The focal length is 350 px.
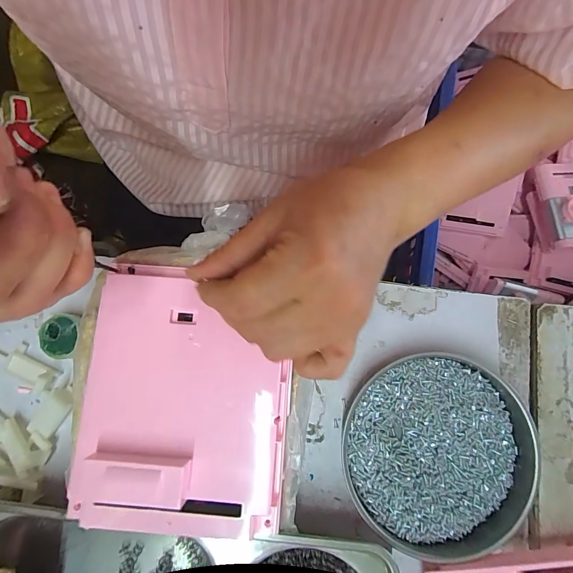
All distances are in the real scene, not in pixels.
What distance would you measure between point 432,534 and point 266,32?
13.04 inches

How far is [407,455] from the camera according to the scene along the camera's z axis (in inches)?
10.26

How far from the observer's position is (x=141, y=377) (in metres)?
0.22

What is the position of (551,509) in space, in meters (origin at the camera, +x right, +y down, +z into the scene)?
(0.194, 0.163, 0.253)

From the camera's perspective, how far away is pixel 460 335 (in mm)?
277

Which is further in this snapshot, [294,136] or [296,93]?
[294,136]

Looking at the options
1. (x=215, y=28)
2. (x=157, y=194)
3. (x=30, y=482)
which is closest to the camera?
(x=215, y=28)

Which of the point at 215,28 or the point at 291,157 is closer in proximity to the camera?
the point at 215,28

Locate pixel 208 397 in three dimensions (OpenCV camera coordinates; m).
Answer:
(-0.048, 0.068, 0.213)

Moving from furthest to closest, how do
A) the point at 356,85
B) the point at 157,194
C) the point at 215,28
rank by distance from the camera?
the point at 157,194 > the point at 356,85 > the point at 215,28

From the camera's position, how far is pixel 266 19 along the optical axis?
0.17m

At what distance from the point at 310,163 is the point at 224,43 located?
0.382 feet

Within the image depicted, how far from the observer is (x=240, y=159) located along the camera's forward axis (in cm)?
26.7

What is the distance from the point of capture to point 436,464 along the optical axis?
0.26 meters

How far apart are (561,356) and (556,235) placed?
0.47 meters

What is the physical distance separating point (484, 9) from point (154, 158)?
0.27 m

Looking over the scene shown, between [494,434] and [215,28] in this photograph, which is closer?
[215,28]

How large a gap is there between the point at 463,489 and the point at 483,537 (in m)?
0.03

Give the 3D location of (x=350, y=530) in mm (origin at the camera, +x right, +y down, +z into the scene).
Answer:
(47, 180, 256)

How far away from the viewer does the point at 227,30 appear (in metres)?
0.18

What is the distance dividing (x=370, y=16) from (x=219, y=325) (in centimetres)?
18.7

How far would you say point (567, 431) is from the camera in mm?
261

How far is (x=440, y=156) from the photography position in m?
0.20
